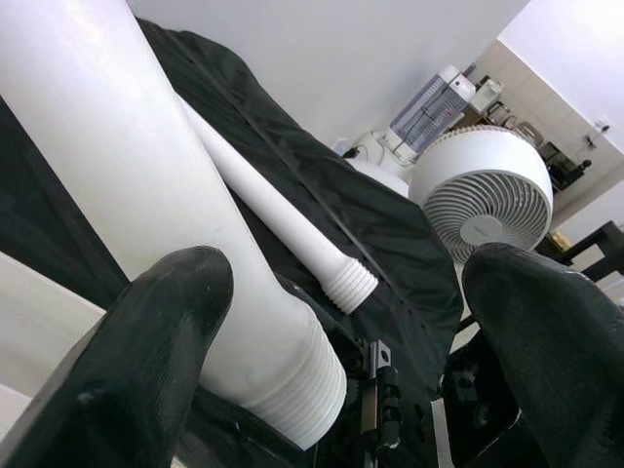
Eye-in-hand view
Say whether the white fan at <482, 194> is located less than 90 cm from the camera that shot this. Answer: Yes
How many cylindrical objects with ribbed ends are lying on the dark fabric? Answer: Two cylindrical objects.
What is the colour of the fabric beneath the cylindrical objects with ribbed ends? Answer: The fabric is black.
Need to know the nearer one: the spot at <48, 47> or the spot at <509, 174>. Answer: spot at <48, 47>
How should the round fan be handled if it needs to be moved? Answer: One should ensure that it is switched off and hold it by its outer housing or base, keeping clear of the grille.
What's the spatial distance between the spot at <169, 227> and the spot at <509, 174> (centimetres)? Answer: 65.2
